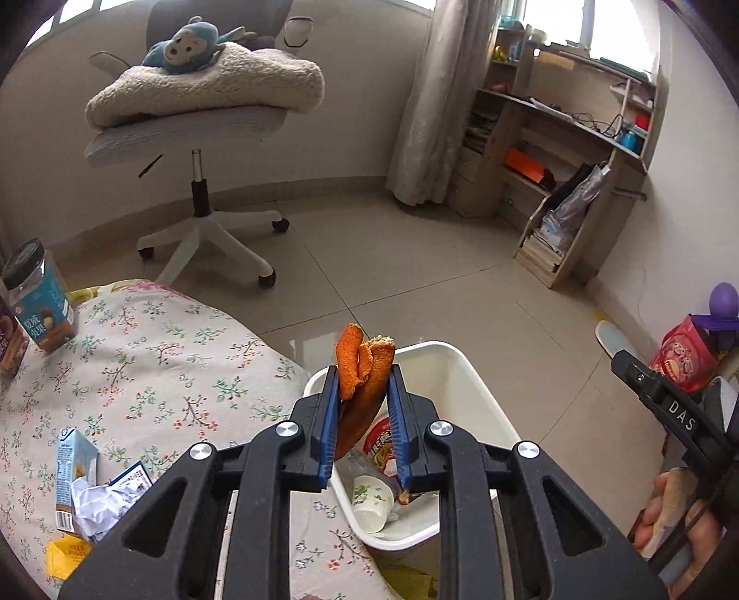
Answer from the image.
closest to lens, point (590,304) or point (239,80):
point (239,80)
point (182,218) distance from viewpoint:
103.8 cm
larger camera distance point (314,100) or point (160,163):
point (160,163)
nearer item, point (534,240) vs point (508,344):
point (508,344)
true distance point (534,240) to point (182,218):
157.5 cm
